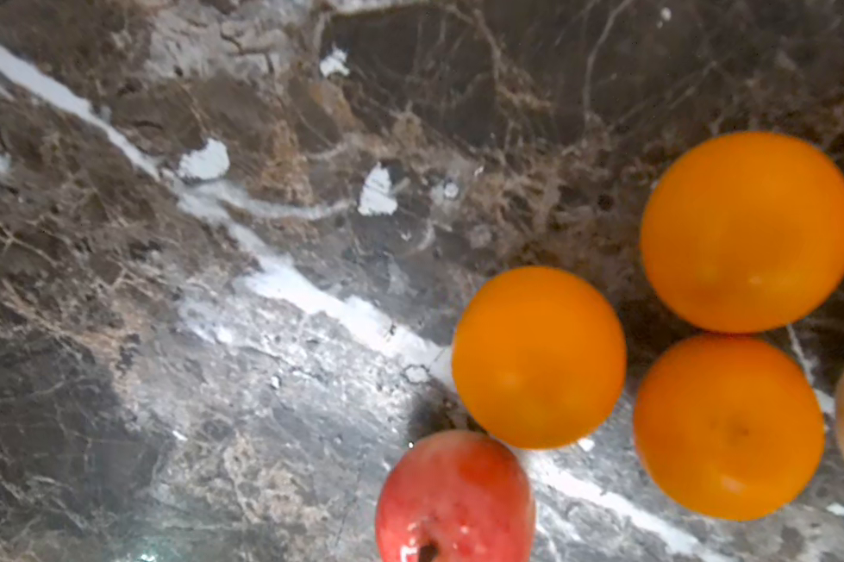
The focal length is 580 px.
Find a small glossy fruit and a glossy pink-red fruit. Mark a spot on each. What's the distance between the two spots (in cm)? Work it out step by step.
Small glossy fruit: pixel (752, 215), depth ≈ 9.2 cm
Glossy pink-red fruit: pixel (459, 506), depth ≈ 11.3 cm
Gap across the image ≈ 6.7 cm
Depth gap = 11.3 - 9.2 = 2.1 cm
Distance = √(gap across the image² + depth gap²) = √(6.7² + 2.1²) = 7.0 cm
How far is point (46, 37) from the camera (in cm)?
12.4
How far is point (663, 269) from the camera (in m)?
0.103
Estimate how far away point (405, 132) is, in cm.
12.1
